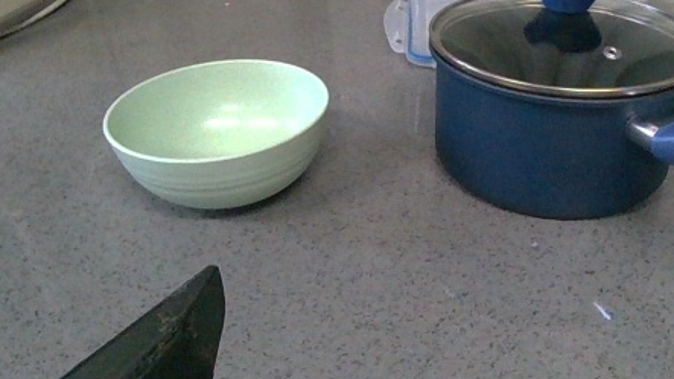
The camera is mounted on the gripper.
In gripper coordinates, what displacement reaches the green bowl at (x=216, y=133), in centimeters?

left: 14.9 centimeters, down: 13.8 centimeters, forward: 30.4 centimeters

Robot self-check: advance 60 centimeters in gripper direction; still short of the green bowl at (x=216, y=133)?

no

